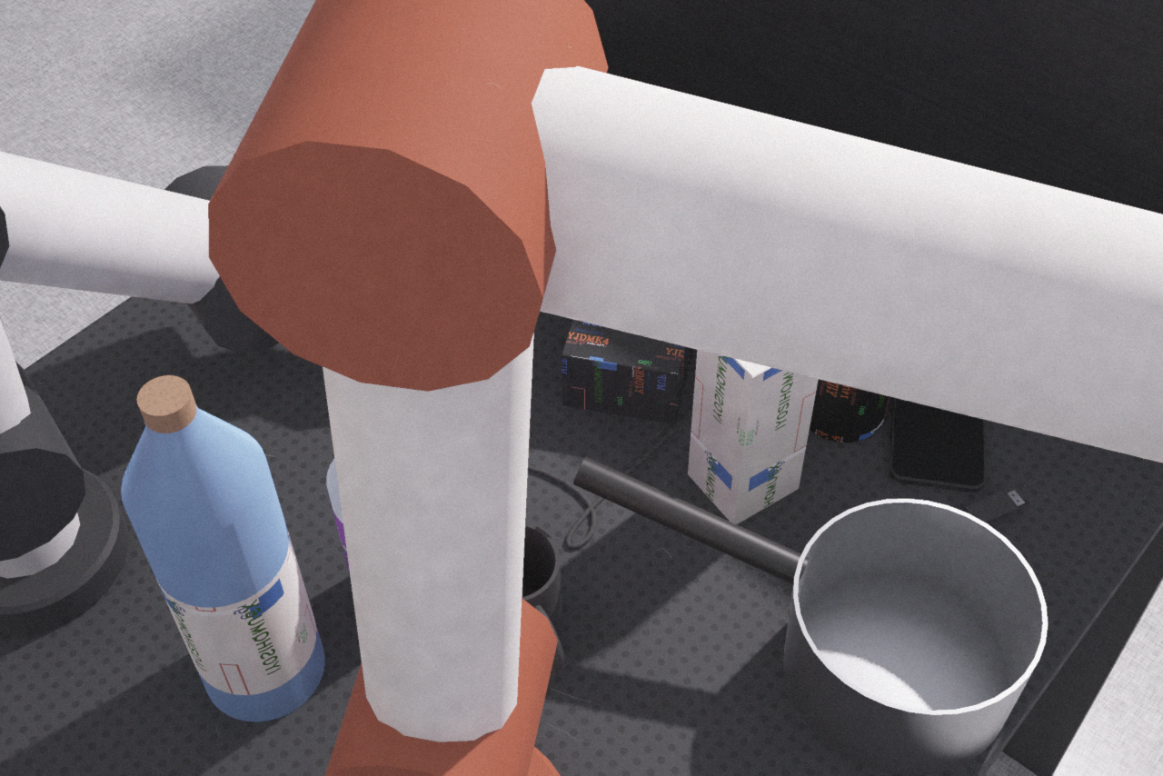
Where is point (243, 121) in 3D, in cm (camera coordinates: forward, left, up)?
(253.8, 61.4, 48.4)

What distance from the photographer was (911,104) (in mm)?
1210

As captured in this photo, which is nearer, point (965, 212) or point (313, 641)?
point (965, 212)

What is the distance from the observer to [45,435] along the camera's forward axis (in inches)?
37.91

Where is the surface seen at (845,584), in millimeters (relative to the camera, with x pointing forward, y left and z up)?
(1066, -201, -150)

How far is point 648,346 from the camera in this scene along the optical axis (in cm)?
114.3

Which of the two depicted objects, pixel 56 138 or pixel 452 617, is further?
pixel 56 138

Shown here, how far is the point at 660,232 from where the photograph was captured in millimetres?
443

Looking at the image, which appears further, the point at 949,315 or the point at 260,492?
the point at 260,492

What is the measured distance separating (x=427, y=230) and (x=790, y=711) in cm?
67.4

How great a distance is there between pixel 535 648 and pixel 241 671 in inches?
10.12

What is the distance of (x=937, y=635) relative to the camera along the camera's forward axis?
3.399 feet

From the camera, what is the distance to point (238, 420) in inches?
46.54

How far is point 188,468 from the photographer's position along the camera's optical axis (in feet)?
2.655

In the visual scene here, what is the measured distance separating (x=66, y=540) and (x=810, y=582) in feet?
1.822

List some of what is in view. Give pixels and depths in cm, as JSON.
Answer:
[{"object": "bottle", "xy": [222, 555], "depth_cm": 84.6}, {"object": "pot", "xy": [885, 621], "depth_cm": 104.4}]

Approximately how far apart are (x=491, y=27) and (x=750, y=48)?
895 millimetres

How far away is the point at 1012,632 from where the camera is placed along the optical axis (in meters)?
1.004
